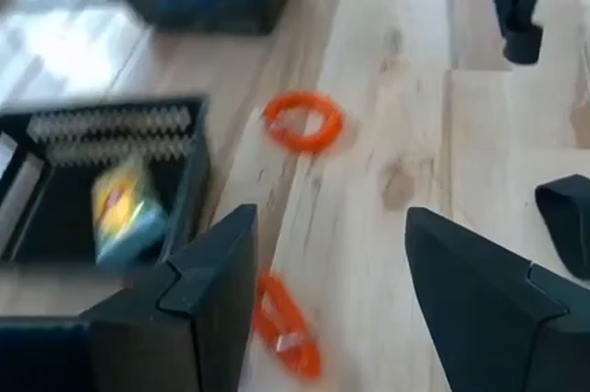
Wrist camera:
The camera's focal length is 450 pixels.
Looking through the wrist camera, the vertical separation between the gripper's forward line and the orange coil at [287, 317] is ninety-six millimetres down.
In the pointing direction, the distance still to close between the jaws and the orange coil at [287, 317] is eighty-four millimetres.
